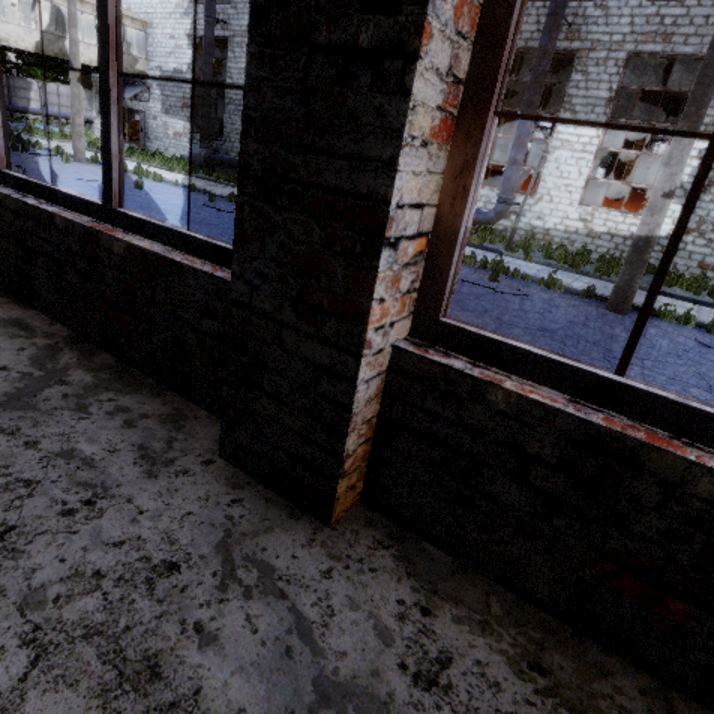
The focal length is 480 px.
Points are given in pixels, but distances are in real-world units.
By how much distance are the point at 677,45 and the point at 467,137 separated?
20.0 meters

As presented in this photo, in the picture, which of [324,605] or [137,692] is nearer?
[137,692]

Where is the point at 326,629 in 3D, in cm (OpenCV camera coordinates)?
(-9, 80, 143)

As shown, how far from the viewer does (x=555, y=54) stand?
18272 millimetres

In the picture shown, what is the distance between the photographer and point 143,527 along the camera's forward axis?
164cm

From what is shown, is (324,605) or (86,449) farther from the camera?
(86,449)

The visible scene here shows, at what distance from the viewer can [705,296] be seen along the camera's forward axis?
14888mm

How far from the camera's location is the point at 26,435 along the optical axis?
1959 millimetres

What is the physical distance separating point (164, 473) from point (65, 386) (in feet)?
2.85

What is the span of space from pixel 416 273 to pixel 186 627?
50.3 inches

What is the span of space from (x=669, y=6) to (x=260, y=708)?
21.6 meters

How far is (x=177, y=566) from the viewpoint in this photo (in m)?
1.53

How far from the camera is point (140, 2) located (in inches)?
1098

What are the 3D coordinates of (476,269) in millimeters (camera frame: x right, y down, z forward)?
(3182, -2392, 12982)

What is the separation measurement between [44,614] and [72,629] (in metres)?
0.10

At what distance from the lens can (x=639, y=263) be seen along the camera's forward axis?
10.4 m

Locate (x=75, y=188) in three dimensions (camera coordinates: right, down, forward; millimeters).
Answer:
(-8828, -5305, 14541)

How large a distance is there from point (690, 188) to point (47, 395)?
2017 cm

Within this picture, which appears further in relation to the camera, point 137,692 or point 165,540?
point 165,540

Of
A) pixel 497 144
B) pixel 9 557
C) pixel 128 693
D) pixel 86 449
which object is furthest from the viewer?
pixel 497 144

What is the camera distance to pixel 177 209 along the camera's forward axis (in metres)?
14.0

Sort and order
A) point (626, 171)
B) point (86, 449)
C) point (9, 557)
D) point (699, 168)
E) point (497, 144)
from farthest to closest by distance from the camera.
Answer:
point (497, 144)
point (626, 171)
point (699, 168)
point (86, 449)
point (9, 557)

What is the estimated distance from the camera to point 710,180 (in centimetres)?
1628
